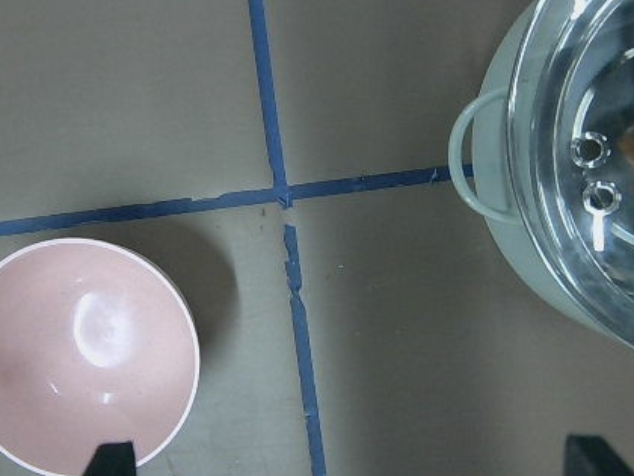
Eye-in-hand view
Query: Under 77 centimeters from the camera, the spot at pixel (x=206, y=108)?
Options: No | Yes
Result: Yes
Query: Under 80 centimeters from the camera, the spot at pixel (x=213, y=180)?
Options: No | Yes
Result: Yes
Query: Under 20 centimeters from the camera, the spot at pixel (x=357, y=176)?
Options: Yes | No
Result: No
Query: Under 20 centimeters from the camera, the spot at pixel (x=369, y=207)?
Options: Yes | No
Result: No
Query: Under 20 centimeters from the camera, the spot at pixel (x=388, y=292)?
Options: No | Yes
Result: No
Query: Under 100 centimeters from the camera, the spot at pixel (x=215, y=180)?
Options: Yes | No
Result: Yes
